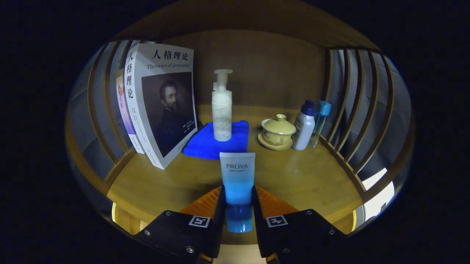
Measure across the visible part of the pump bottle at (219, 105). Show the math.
True size ≈ 4.1 cm
Endpoints: (211, 105), (232, 105)
Size in the image = 232 - 211 = 21 px
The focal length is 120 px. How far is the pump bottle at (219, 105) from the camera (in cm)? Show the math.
Depth = focal length · true size / size in the image = 120 · 4.1 / 21 = 23.4 cm
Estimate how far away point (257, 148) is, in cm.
27.5
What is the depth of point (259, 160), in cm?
24.2
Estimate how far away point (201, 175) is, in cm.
19.7
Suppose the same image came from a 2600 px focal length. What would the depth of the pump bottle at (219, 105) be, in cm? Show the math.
Depth = focal length · true size / size in the image = 2600 · 4.1 / 21 = 507.6 cm
